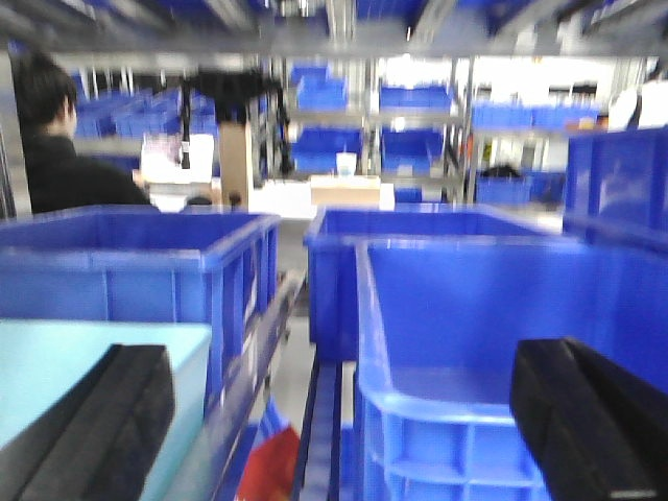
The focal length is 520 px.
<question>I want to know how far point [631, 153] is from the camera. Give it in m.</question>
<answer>I'd estimate 0.674 m.</answer>
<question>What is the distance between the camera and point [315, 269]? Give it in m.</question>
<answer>Close to 0.662 m.</answer>
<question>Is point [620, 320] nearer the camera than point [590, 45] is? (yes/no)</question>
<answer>yes</answer>
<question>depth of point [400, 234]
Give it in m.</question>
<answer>Approximately 1.038 m.</answer>
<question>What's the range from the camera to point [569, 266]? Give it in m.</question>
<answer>0.632 m or so.</answer>
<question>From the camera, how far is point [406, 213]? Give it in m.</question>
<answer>It's about 1.039 m away.</answer>
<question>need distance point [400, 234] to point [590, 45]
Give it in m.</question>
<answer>About 0.665 m.</answer>
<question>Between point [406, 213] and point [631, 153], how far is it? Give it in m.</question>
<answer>roughly 0.441 m</answer>
